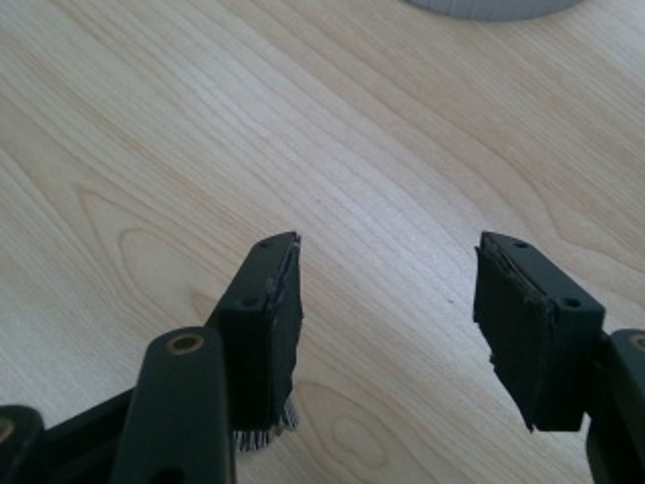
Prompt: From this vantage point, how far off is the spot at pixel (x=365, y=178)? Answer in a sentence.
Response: Relative to the camera, the spot at pixel (x=365, y=178) sits at a depth of 193 mm.

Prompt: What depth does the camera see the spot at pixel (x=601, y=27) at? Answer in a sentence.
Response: Looking through the camera, the spot at pixel (x=601, y=27) is about 205 mm away.

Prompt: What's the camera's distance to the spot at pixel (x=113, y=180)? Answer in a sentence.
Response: The picture puts the spot at pixel (x=113, y=180) at a depth of 200 mm.

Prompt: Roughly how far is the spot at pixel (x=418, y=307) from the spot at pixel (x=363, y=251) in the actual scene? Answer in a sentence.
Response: A string stretched from the spot at pixel (x=418, y=307) to the spot at pixel (x=363, y=251) would measure 33 mm.

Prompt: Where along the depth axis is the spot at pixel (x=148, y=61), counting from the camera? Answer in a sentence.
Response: The spot at pixel (x=148, y=61) has a depth from the camera of 214 mm.

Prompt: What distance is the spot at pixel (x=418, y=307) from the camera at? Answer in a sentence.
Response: The range from the camera to the spot at pixel (x=418, y=307) is 179 mm.

